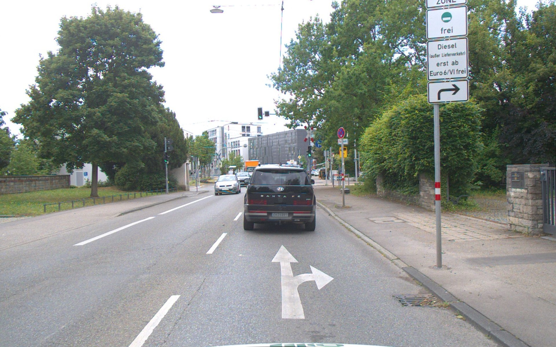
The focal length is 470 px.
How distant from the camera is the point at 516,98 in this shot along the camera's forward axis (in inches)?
791

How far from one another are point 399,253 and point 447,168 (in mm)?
7961

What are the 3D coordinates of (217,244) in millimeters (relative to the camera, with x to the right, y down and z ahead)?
(-1372, 1490, 9846)

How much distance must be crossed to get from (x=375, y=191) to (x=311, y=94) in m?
9.19

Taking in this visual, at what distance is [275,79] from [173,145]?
13.0m

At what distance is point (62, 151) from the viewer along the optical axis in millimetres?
27804

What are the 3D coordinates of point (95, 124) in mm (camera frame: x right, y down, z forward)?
(-10713, -2553, 26837)

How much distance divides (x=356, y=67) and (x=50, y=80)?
18030 mm

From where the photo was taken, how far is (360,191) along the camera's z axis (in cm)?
2558

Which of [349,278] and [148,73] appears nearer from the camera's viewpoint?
[349,278]

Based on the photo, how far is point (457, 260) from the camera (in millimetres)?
7611

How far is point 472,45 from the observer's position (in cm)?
671

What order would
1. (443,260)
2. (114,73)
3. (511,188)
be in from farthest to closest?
1. (114,73)
2. (511,188)
3. (443,260)

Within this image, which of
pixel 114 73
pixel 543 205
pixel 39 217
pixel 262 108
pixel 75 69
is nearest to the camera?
pixel 543 205

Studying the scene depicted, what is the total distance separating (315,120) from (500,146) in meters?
17.6

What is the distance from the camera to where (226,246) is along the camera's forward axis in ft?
32.2

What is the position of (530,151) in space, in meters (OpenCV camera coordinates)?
(11.12, -0.84, 20.99)

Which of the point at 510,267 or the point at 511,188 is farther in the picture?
the point at 511,188

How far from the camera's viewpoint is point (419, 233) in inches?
435

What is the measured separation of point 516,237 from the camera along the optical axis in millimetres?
9677

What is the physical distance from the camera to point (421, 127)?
50.4ft

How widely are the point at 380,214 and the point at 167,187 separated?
96.5 feet

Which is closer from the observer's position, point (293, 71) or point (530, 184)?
point (530, 184)
